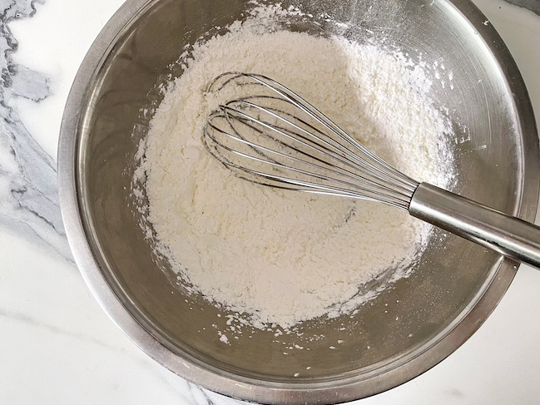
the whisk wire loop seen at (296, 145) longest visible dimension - 132 millimeters
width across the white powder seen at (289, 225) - 184 millimeters
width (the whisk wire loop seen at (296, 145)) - 53 millimeters
